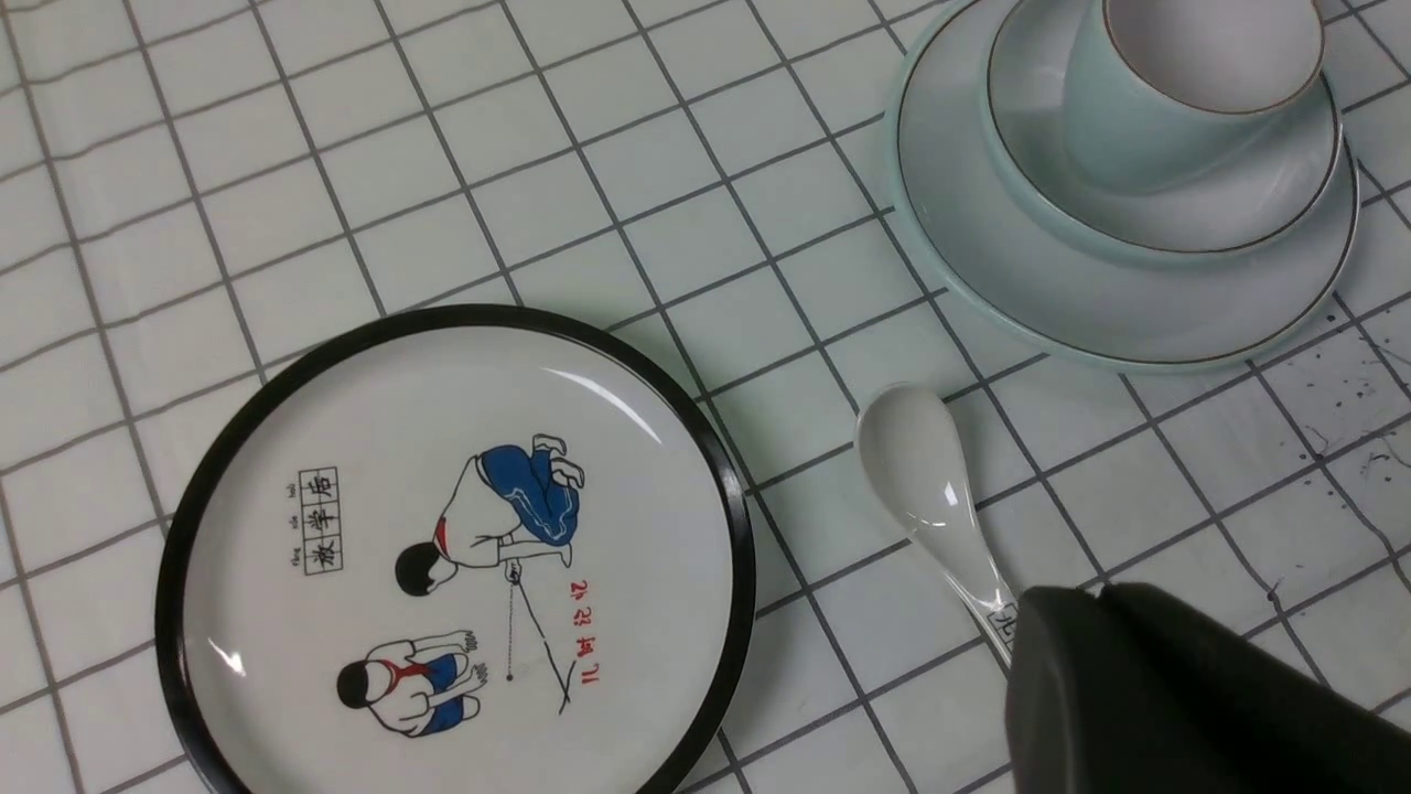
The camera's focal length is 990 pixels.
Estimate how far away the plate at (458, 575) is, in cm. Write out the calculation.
Physical size ≈ 18.7 cm
Opposite edges: (165, 550), (752, 550)
Size in pixels = 752 - 165 = 587 px
Distance from the camera = focal length * physical size / size in pixels = 990 * 18.7 / 587 = 31.5 cm
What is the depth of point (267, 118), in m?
0.398
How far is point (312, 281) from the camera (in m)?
0.375
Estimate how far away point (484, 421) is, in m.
0.351
